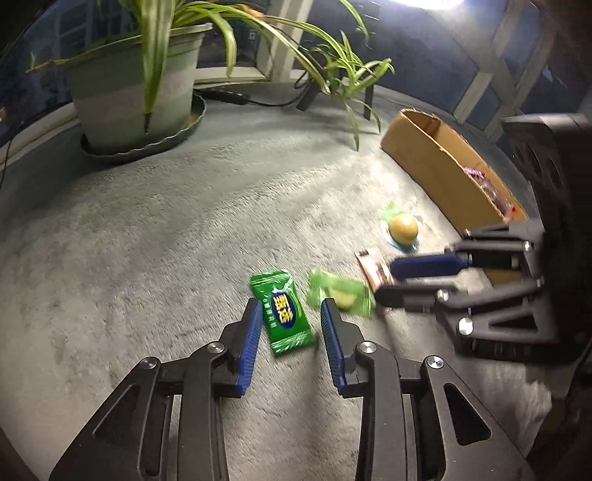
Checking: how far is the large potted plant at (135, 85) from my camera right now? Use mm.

109

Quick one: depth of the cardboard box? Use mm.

211

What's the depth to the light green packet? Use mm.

141

